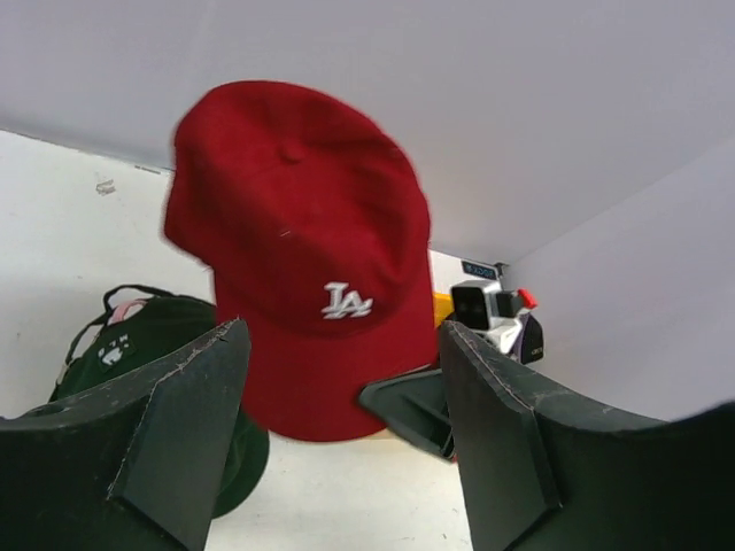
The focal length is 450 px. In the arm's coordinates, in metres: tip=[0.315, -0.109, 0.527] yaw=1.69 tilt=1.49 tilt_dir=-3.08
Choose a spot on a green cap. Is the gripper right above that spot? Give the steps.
Green cap: pixel (149, 327)
Going straight down, the gripper lands at: (113, 502)
Gap right in the image ~ -0.034 m (measured in the arm's xy plane; from this camera angle, the point appears right of the landing spot)
Gap up in the image ~ 0.112 m
Image right, in the arm's axes = (cos(yaw), sin(yaw)) = (cos(1.69), sin(1.69)) = (-0.119, 0.993)
Image up, in the arm's axes = (-sin(yaw), cos(yaw)) = (-0.993, -0.119)
Move = gap right * image right + gap up * image up = -0.034 * (-0.119, 0.993) + 0.112 * (-0.993, -0.119) = (-0.107, -0.047) m
New position = tip + move = (0.315, -0.109) + (-0.107, -0.047) = (0.208, -0.156) m
Length of the move = sqrt((-0.107)**2 + (-0.047)**2) = 0.117 m
Lined up (within 0.02 m)? 0.117 >= 0.02, so no
